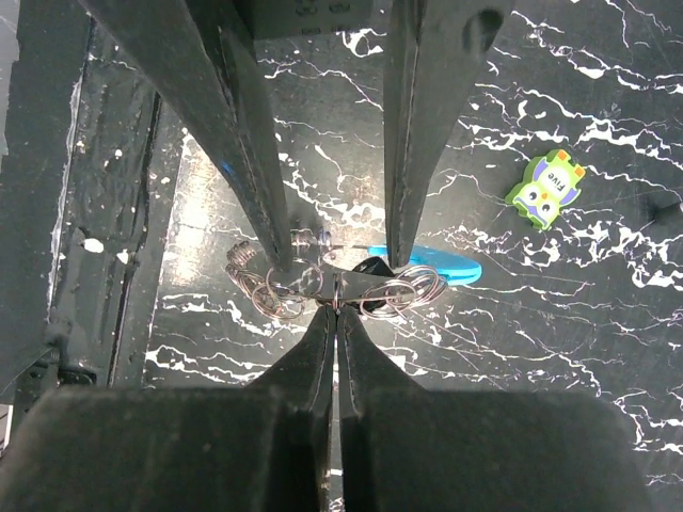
* **pixel <498, 329> distance from lens:** 45.3 centimetres
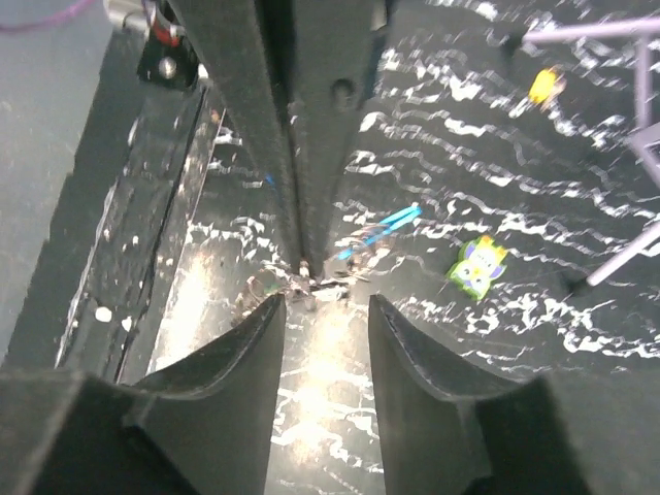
* **pixel <186, 14> distance from lens:** 9.9 centimetres
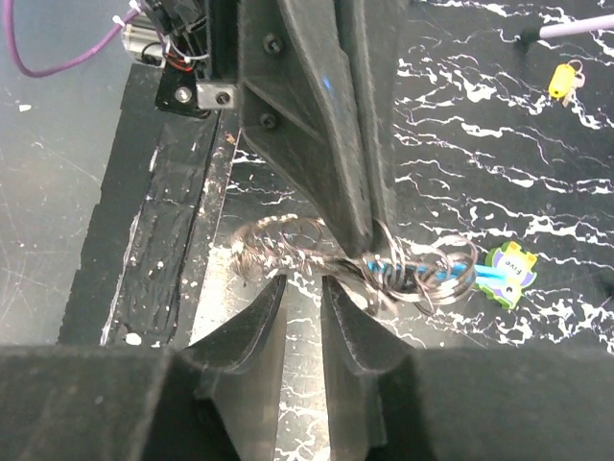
* **pixel <104, 43> distance from lens:** 48.3 centimetres
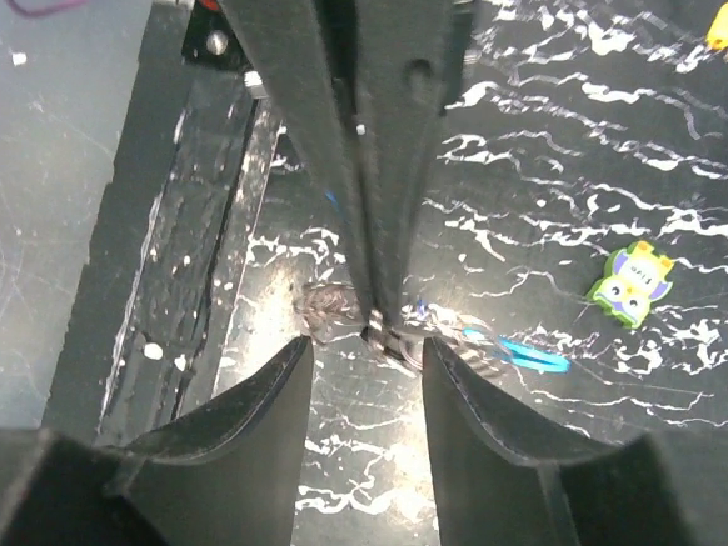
* **pixel <524, 369> distance from lens:** 44.3 centimetres
